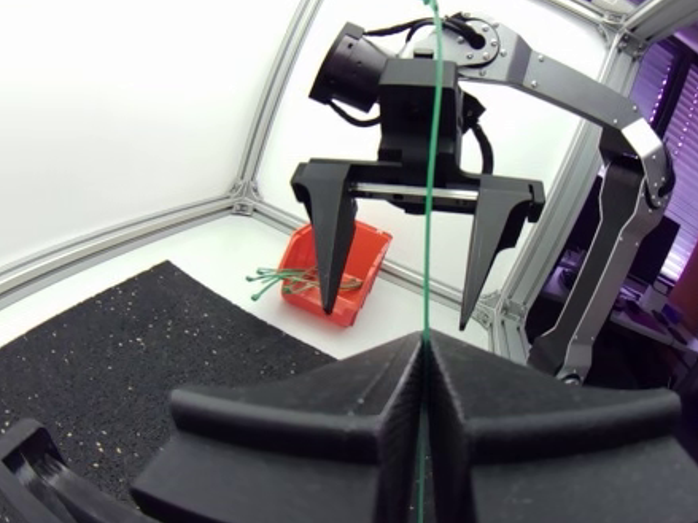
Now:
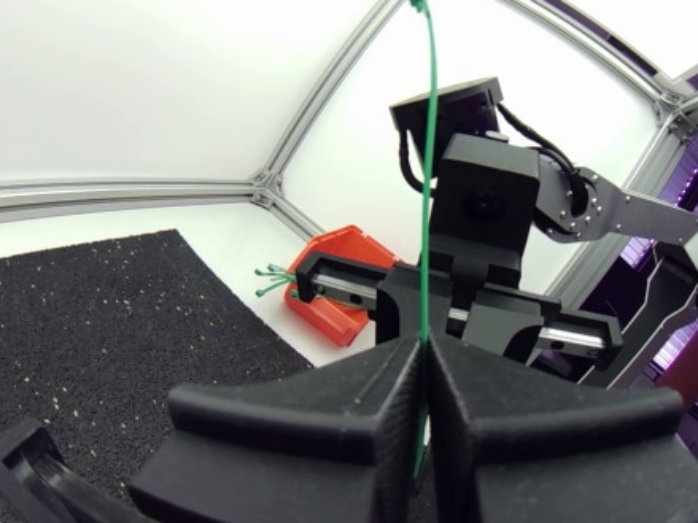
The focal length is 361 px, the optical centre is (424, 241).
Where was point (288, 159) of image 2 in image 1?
[257, 163]
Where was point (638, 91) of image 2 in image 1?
[579, 18]
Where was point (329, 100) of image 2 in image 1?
[282, 98]
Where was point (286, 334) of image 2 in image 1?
[291, 328]
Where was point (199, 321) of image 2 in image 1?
[208, 338]
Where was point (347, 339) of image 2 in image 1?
[348, 319]
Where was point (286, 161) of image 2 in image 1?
[256, 165]
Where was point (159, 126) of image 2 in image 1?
[128, 170]
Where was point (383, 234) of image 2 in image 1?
[364, 211]
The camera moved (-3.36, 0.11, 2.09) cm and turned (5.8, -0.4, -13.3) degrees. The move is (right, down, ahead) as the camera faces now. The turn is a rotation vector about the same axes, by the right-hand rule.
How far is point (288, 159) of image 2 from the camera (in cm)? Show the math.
Match in image 1: (257, 163)
Lens distortion: too large to triangulate
Depth by eye ~ 83.9 cm
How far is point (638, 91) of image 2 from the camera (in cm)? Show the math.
Match in image 1: (579, 18)
Lens distortion: too large to triangulate
Depth by eye ~ 68.1 cm
